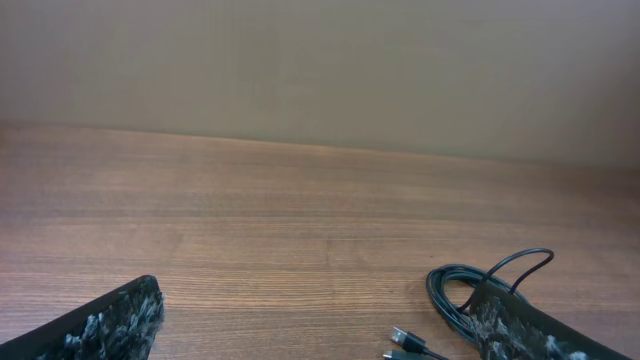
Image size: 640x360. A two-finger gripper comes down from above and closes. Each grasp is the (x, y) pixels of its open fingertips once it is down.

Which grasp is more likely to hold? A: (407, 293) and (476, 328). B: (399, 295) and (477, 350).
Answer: A

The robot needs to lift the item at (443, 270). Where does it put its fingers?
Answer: [[424, 268], [466, 291]]

